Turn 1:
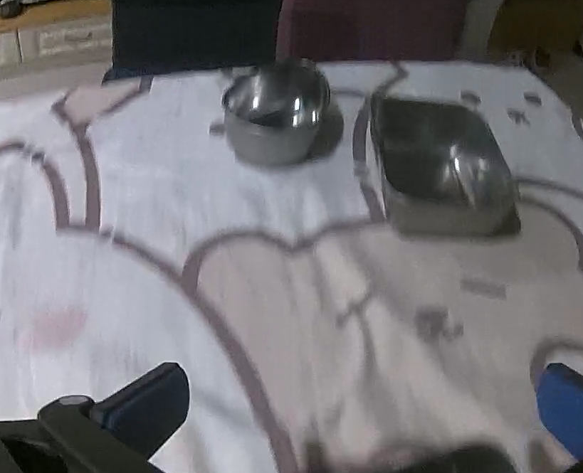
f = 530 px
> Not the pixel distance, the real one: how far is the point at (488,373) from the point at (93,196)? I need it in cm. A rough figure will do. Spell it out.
Thirty-one centimetres
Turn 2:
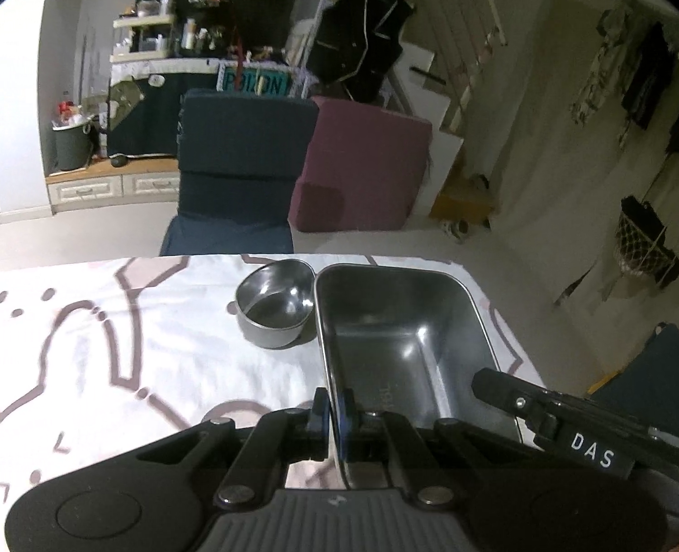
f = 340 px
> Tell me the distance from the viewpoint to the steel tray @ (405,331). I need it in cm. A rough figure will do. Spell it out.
Twenty-three centimetres
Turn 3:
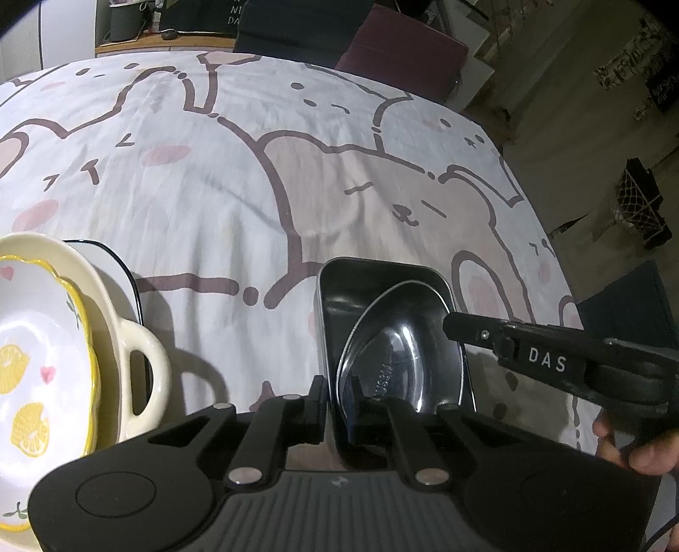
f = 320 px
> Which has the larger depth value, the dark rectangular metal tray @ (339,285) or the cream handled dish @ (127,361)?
The dark rectangular metal tray
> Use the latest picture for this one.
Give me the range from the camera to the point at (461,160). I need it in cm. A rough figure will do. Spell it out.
Forty-three centimetres
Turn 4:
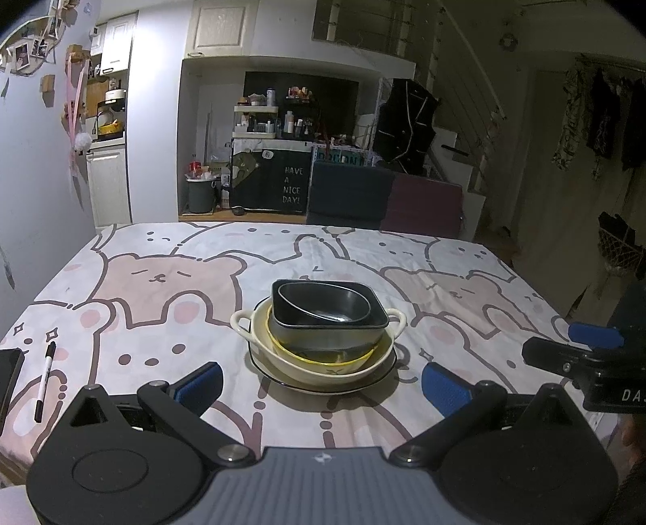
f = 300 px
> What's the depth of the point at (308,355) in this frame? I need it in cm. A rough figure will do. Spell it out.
Thirty-three centimetres
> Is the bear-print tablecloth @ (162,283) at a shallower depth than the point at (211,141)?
Yes
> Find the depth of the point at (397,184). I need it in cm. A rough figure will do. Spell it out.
One hundred ninety-seven centimetres
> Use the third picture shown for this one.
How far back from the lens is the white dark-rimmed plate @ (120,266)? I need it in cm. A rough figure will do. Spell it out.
Fifteen centimetres
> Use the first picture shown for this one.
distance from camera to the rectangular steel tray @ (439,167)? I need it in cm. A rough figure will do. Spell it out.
Forty-five centimetres
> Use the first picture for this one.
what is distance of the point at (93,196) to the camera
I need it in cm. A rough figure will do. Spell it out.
Thirty-nine centimetres
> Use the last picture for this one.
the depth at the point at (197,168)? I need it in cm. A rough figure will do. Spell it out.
Two hundred five centimetres
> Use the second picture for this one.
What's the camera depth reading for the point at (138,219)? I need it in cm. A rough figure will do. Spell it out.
One hundred sixty-one centimetres
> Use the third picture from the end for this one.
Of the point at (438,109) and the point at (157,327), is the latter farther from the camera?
No
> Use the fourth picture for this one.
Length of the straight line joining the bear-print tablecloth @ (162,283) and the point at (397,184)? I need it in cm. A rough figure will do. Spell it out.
One hundred eighty-four centimetres
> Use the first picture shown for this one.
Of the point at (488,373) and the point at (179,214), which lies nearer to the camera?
The point at (488,373)
